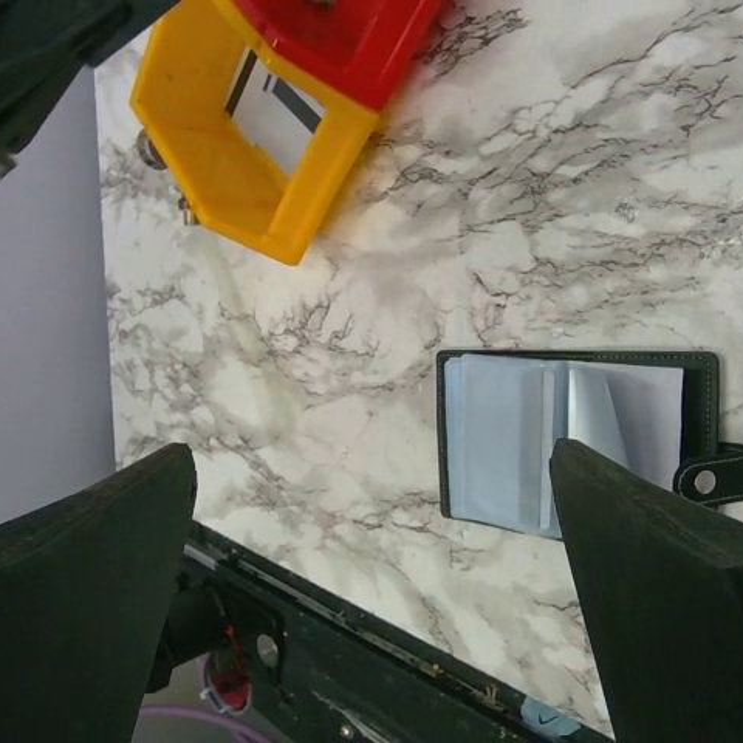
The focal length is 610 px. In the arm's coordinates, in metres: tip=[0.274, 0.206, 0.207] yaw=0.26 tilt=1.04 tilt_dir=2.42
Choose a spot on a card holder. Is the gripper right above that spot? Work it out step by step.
Card holder: at (717, 472)
Where the gripper would land: (650, 393)
Offset right in the image ≈ 0.034 m
Offset up in the image ≈ -0.030 m
Image right, in the arm's axes = (cos(yaw), sin(yaw)) = (cos(0.26), sin(0.26)) = (0.966, 0.257)
Image up, in the arm's axes = (-sin(yaw), cos(yaw)) = (-0.257, 0.966)
Move = offset right · image right + offset up · image up = 0.034 · (0.966, 0.257) + (-0.030) · (-0.257, 0.966) = (0.041, -0.020) m
New position = tip + move = (0.274, 0.206) + (0.041, -0.020) = (0.315, 0.186) m
Distance to move = √(0.041² + (-0.020)²) = 0.046 m
Lined up (within 0.02 m)? 0.046 ≥ 0.02, so no
